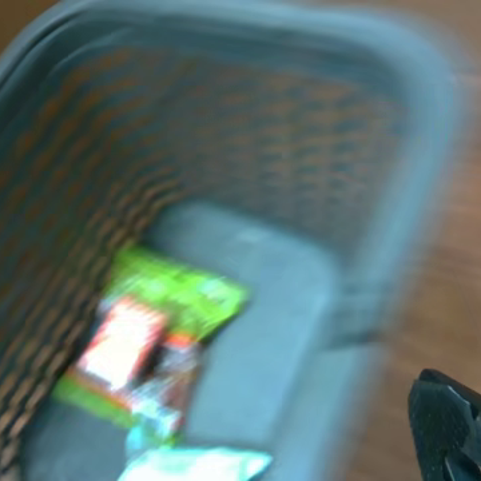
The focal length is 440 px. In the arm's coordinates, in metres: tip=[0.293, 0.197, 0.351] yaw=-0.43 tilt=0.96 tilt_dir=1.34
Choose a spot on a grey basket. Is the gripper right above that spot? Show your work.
Grey basket: pixel (218, 131)
Spot straight below the gripper: (301, 449)
Offset right in the image ≈ -0.033 m
Offset up in the image ≈ 0.238 m
Image right, in the arm's axes = (cos(yaw), sin(yaw)) = (cos(-0.43), sin(-0.43)) = (0.909, -0.417)
Image up, in the arm's axes = (-sin(yaw), cos(yaw)) = (0.417, 0.909)
Move = offset right × image right + offset up × image up = -0.033 × (0.909, -0.417) + 0.238 × (0.417, 0.909) = (0.069, 0.230) m
New position = tip + move = (0.293, 0.197) + (0.069, 0.230) = (0.362, 0.427) m
Distance to move = √(0.069² + 0.230²) = 0.240 m
Lined up (within 0.02 m)? 0.240 ≥ 0.02, so no
